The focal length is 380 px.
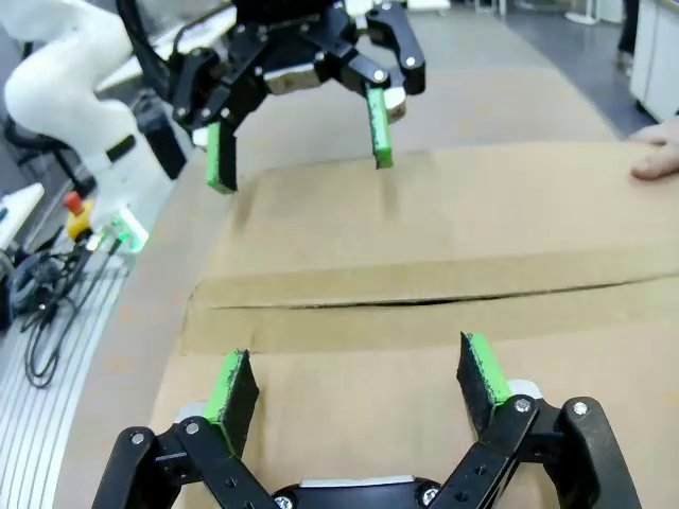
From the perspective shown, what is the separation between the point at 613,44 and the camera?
2636mm

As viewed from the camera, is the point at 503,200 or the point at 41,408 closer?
the point at 503,200

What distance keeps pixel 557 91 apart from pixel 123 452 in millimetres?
634

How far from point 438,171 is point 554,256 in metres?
0.090

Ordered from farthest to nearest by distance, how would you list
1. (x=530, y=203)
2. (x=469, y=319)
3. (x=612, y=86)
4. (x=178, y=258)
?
(x=612, y=86)
(x=178, y=258)
(x=530, y=203)
(x=469, y=319)

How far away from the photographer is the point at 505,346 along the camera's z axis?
14.5 cm

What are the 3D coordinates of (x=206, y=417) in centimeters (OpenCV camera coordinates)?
(-3.9, 4.5, 10.2)

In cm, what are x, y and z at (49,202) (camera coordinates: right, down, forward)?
(-246.7, -51.0, 261.2)

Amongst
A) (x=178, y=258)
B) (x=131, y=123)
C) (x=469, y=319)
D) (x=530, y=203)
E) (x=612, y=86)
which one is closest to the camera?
(x=469, y=319)

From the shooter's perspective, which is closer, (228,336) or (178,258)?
(228,336)

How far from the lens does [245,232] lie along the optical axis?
0.727 feet

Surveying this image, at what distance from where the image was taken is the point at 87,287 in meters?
0.577

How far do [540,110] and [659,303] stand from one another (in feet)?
1.333

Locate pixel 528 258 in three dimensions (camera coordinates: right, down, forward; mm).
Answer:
(91, -2, 170)

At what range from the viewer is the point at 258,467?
13.3 cm

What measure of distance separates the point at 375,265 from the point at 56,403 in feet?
1.763

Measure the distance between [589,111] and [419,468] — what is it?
52.8 cm

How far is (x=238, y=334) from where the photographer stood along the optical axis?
0.176 meters

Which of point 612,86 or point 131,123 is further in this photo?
point 612,86

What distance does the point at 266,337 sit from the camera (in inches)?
6.79

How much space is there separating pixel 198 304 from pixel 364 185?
11.9 cm

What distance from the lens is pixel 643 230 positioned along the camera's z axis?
0.163m

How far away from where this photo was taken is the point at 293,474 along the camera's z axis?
0.423ft
